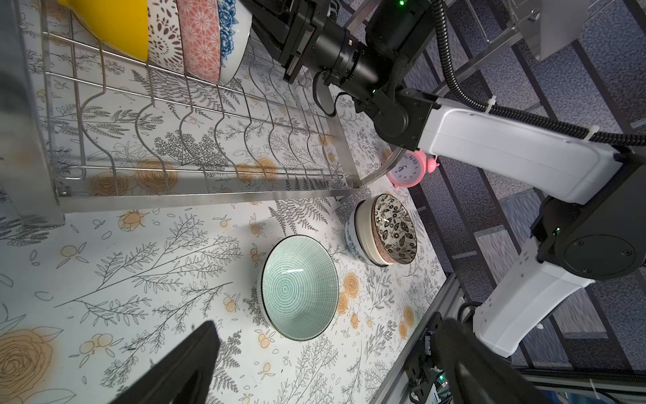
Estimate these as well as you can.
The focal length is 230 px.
Find the gripper displacement, left-right and up-down in the camera view, that aligns it with the yellow bowl at (x=115, y=20). Report lengths in centimetres. Return JSON. Use signs: + is right and down. -> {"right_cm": -19, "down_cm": -13}
Please give the horizontal and the vertical move that line up the jaws with the pink bowl at (x=205, y=61). Report lengths in centimetres. Return JSON. Use signs: + is right and down. -> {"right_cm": -13, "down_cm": -10}
Exercise: find the lateral displacement from the fingertips to the rack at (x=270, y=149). Report lengths in centimetres. Return JSON. Count right as positive. -> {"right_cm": -9}
After going 70 cm forward, am I still short of the rack? Return JSON. -> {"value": false}
How much does the wrist need to advance for the fingertips to be even with the pink bowl at (x=205, y=61) in centimetres? Return JSON. -> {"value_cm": 23}
